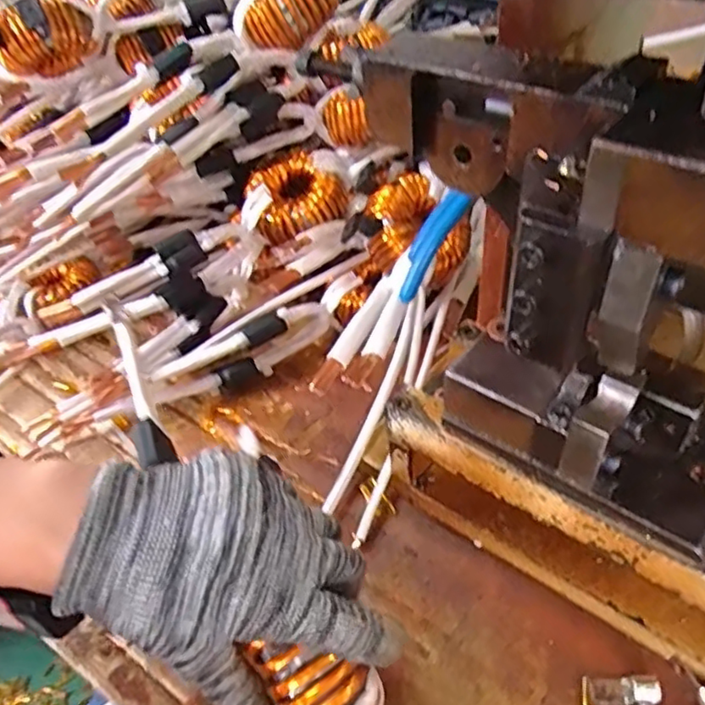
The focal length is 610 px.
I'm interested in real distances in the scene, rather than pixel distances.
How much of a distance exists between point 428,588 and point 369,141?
34.6 cm

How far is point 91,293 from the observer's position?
435mm

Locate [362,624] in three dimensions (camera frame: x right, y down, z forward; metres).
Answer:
(0.004, 0.104, 0.225)

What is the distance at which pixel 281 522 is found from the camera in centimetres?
24.2

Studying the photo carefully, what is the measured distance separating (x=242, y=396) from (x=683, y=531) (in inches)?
12.32

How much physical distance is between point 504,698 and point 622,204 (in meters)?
0.247

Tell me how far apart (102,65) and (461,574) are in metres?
0.512

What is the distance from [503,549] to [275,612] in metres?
0.171

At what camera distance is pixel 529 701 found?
294 millimetres

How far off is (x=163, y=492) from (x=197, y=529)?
24mm

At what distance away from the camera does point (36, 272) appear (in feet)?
1.706

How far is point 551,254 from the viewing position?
20.4 cm

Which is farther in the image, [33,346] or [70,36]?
[70,36]

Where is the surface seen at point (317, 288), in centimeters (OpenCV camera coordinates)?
(-2.7, -5.0, 48.7)

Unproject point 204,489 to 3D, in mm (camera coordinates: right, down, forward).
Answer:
(-60, 56, 248)

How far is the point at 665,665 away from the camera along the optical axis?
0.297 metres

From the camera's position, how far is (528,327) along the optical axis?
0.761 ft

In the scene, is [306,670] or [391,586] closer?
[306,670]

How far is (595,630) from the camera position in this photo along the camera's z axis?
317 millimetres

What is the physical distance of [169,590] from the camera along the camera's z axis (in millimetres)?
222

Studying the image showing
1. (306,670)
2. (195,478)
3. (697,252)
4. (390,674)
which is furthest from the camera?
(390,674)

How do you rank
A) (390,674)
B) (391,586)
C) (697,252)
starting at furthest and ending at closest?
(391,586) → (390,674) → (697,252)

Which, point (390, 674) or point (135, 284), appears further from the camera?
point (135, 284)
